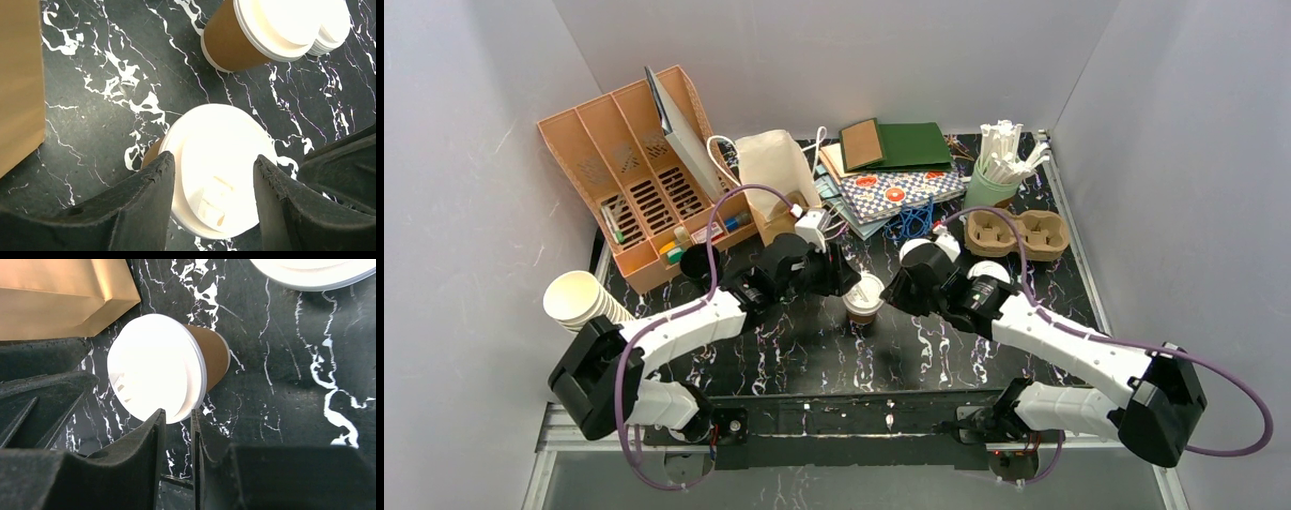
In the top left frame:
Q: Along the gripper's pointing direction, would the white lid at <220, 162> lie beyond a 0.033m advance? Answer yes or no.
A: no
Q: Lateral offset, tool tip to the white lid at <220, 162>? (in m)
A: 0.004m to the right
